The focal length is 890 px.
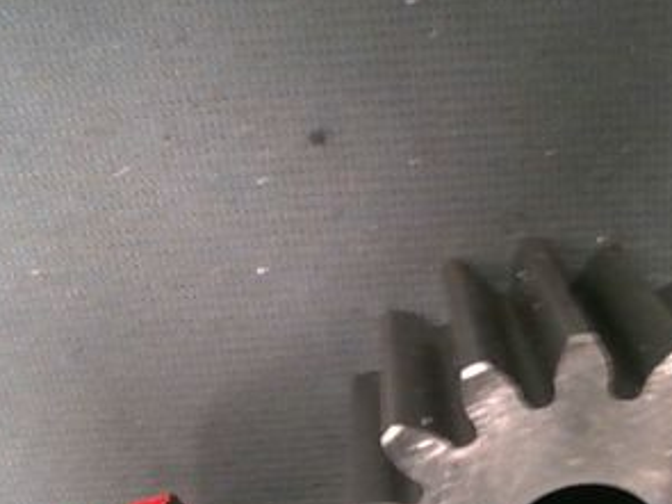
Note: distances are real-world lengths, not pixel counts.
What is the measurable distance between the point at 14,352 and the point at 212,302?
0.02 metres

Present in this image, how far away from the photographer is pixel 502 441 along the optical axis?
2.75 inches

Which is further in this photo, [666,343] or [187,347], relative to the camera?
[187,347]

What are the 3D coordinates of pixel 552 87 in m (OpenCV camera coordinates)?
(0.020, -0.015, 0.084)

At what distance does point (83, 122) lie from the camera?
0.09 m

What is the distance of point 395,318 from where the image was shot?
9.1 centimetres

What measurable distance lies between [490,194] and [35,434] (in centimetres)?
5.5

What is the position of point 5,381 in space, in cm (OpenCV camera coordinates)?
(-3.5, 1.4, 9.6)

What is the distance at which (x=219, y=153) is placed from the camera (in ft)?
0.29

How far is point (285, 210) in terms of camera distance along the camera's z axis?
8.9 cm

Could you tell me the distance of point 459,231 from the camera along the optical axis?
8.9cm

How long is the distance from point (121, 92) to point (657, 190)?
52mm

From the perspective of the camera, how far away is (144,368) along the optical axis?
95 mm

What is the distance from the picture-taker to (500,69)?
0.275 ft

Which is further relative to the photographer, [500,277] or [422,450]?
[500,277]

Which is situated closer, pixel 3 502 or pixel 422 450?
pixel 422 450

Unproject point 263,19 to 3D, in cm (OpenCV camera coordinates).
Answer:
(-0.6, -2.1, 8.3)

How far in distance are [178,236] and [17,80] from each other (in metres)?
0.02

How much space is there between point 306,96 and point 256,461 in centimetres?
4.1

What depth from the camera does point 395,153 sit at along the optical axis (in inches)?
3.41

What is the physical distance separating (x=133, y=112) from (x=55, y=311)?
23 mm
